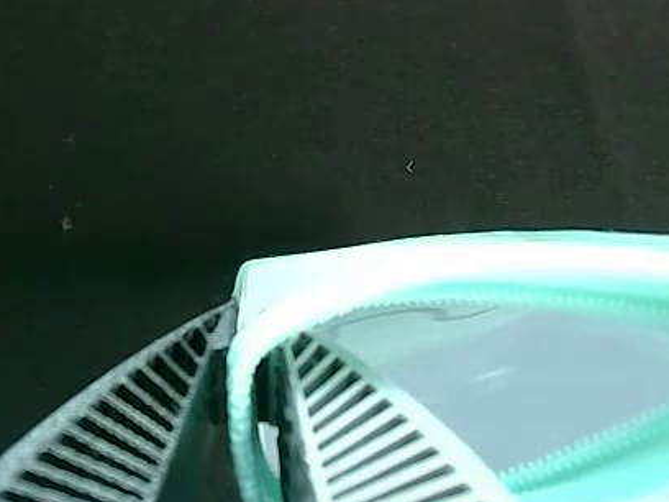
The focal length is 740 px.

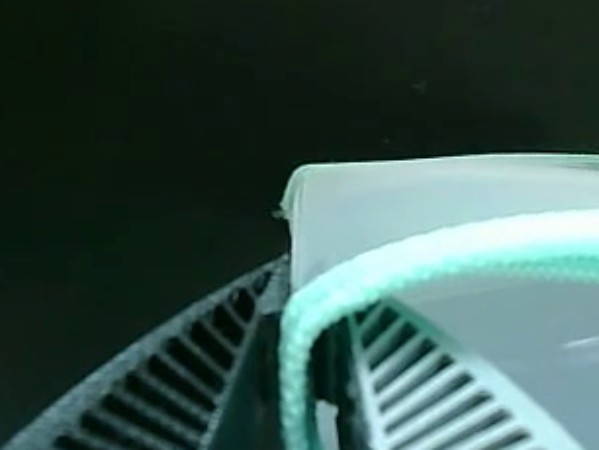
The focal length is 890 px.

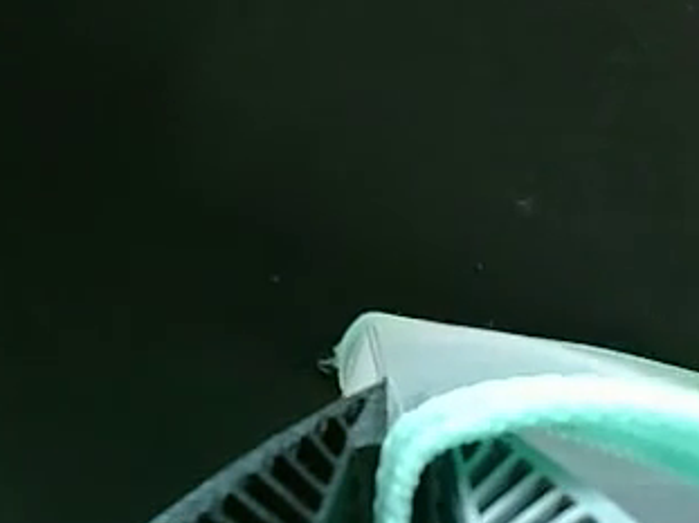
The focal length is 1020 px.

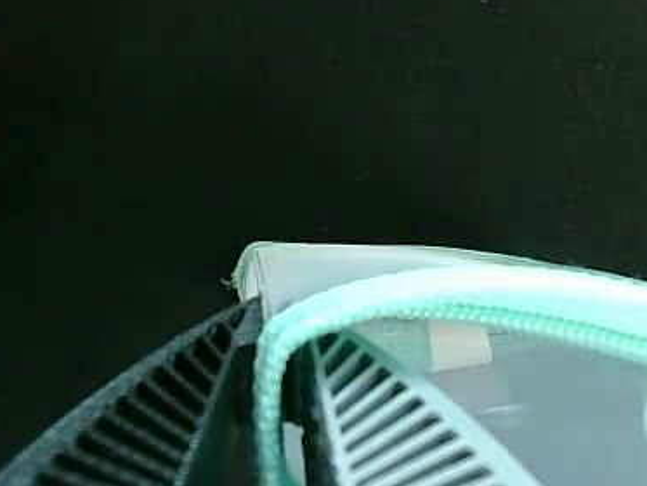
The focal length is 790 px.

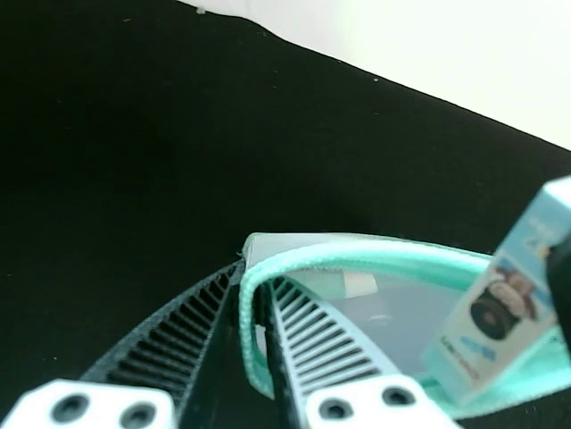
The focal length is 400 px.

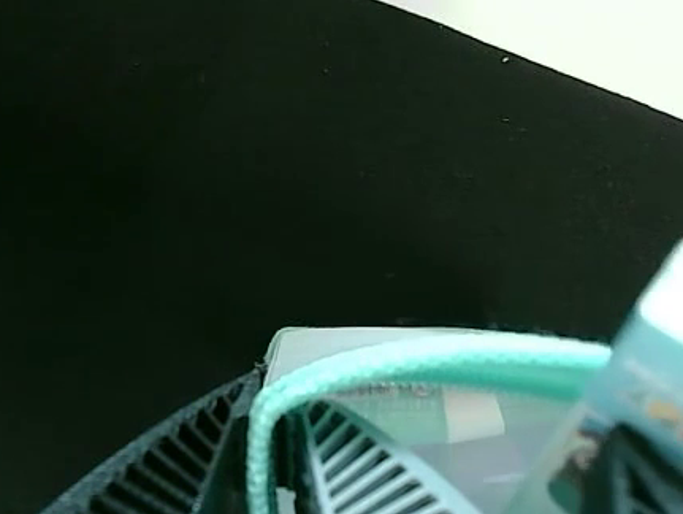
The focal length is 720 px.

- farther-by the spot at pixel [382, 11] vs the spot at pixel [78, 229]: 0.06 m.
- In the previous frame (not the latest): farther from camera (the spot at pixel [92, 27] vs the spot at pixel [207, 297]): The spot at pixel [92, 27].
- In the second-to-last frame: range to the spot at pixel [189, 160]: 0.29 m.
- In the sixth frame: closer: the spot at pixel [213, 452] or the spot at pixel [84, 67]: The spot at pixel [213, 452].
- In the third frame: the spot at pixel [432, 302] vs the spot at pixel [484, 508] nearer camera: The spot at pixel [484, 508].
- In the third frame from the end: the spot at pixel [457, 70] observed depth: 0.32 m.
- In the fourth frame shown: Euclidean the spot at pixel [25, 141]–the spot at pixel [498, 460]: 0.23 m.
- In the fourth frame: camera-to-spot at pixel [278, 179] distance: 0.30 m.
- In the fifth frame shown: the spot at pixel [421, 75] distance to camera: 0.35 m.
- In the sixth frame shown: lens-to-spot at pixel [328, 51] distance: 0.33 m.
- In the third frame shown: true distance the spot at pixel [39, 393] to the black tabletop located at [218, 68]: 0.10 m.
